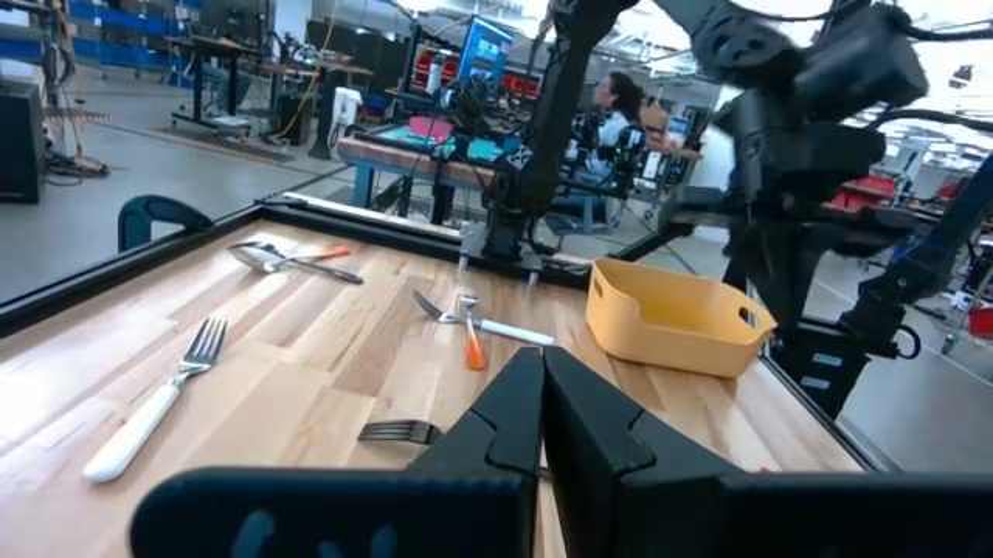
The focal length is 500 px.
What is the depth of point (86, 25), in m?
4.81
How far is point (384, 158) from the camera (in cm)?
175.3
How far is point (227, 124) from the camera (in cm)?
510.6
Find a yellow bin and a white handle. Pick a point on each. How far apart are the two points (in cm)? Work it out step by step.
Yellow bin: at (688, 341), depth ≈ 55.5 cm
White handle: at (109, 464), depth ≈ 28.4 cm
Difference in the image plane ≈ 43.3 cm
Depth difference = 55.5 - 28.4 = 27.1 cm
Total distance = √(difference in the image plane² + depth difference²) = √(43.3² + 27.1²) = 51.1 cm
